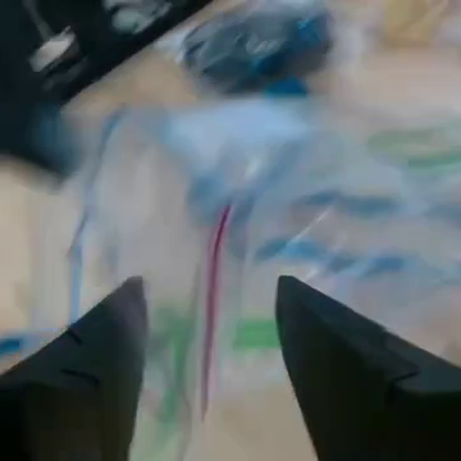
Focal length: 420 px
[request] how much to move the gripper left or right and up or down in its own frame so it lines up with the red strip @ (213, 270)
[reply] Right by 10 millimeters and down by 63 millimeters
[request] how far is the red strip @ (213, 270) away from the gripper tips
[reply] About 160 millimeters
